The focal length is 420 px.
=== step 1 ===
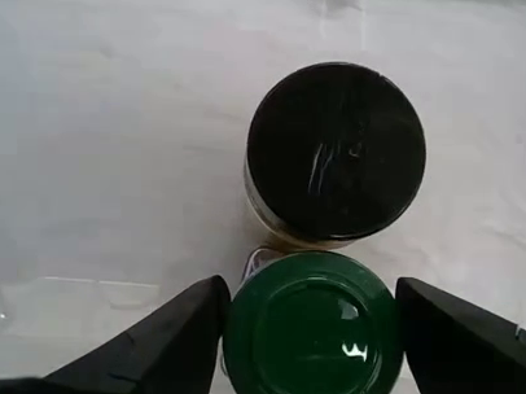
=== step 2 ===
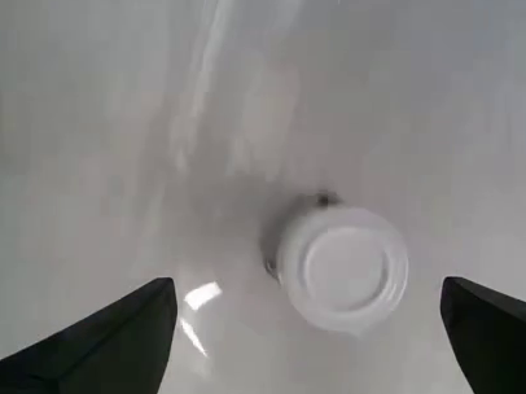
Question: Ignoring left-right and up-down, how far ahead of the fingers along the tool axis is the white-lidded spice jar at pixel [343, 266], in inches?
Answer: About 1.4 inches

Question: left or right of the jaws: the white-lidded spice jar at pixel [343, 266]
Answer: Right

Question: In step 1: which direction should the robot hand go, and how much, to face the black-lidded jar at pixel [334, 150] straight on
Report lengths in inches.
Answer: 0.2 inches right / 1.4 inches up

